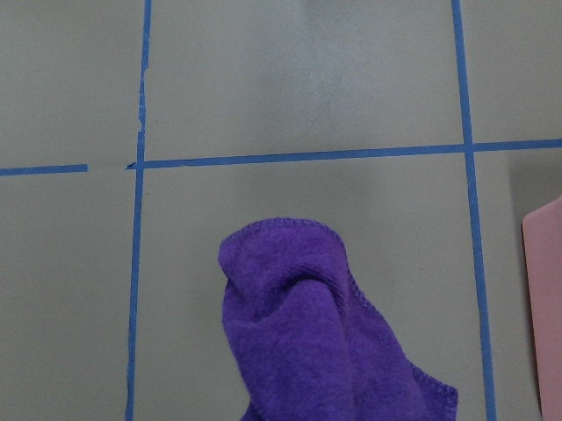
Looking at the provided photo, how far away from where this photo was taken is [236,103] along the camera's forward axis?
1.697ft

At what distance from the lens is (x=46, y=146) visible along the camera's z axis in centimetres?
54.0

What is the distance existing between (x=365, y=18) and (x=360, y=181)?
21.0cm

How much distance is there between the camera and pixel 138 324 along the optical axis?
0.489 meters

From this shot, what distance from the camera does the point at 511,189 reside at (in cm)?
46.0

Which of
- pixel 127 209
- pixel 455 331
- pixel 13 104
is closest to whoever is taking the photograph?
pixel 455 331

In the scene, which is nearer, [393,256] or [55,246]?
[393,256]

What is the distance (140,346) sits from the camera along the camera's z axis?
485 mm

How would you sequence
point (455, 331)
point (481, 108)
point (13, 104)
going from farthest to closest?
point (13, 104) → point (481, 108) → point (455, 331)

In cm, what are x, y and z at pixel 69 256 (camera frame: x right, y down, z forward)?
(-26.8, 6.0, 51.3)

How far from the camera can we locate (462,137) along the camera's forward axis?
1.560 feet

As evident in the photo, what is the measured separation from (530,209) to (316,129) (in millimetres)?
260

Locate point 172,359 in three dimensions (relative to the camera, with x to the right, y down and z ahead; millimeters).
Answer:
(-129, 177, 478)

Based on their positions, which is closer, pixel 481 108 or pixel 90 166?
pixel 481 108

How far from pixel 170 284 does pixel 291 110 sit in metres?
0.261

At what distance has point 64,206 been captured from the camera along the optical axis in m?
0.524

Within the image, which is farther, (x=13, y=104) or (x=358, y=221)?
(x=13, y=104)

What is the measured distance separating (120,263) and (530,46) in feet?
1.841

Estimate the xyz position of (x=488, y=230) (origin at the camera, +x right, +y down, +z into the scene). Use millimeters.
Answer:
(232, 24, 457)

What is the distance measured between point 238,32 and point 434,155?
0.970ft

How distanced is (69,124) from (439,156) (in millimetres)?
475

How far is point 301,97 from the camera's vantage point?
50.7 cm

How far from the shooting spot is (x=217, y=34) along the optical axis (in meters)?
0.535
